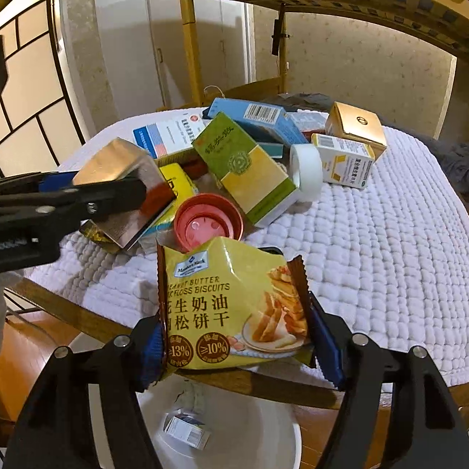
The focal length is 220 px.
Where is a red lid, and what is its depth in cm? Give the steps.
Location: (209, 222)
Opposite edges: (173, 227), (238, 212)
Size in the image = sqrt((238 - 173)**2 + (227 - 212)**2) = 67 px
Physical size ~ 4.7 cm
Depth = focal length * physical size / size in the image = 220 * 4.7 / 67 = 15.4 cm
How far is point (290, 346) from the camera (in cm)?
8.7
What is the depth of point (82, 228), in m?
0.181
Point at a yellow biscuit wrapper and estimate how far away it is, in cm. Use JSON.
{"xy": [231, 303], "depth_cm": 8.7}
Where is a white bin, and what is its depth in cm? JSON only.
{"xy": [238, 429], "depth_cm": 27.8}
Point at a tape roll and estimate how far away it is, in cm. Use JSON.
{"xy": [306, 166], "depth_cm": 15.0}
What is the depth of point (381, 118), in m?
1.379
